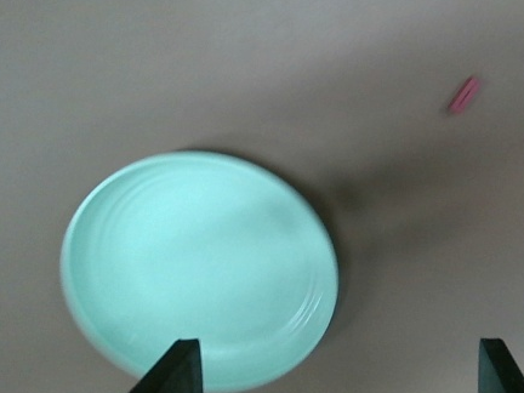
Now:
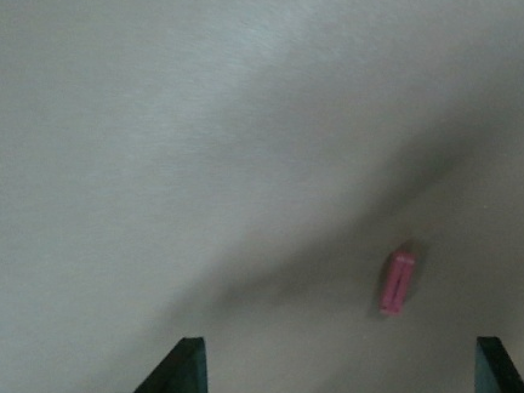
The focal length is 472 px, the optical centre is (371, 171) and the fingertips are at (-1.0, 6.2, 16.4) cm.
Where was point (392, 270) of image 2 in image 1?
[465, 86]
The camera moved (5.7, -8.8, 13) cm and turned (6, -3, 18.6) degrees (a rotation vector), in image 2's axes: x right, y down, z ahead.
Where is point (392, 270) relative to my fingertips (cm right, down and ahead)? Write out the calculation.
In image 1: (465, 86)
Lens distortion: small
Without the rotation = (465, 86) rotated by (-6, 3, -18.6) degrees = (465, 106)
Parallax in y = 106 - 270 = -164 px
Pixels from centre = 106 - 171 = -65 px
Depth = (focal length * move down - pixels from centre * move ahead) / parallax = (472 * (-8.8) - (-65) * 13) / (-164) = (-4153.6 - (-845)) / (-164) = -3308.6 / (-164) = 20.2 cm
Right of the camera = (x - centre x) * depth / focal length = (392 - 371) * 20.2 / 472 = 0.9 cm
Down from the camera = (y - centre y) * depth / focal length = (270 - 171) * 20.2 / 472 = 4.2 cm
From the fingertips = (right, down, depth) - fingertips = (0.9, 4.2, 20.2) - (-1.0, 6.2, 16.4) = (1.9, -2.0, 3.8) cm
Between the fingers? no
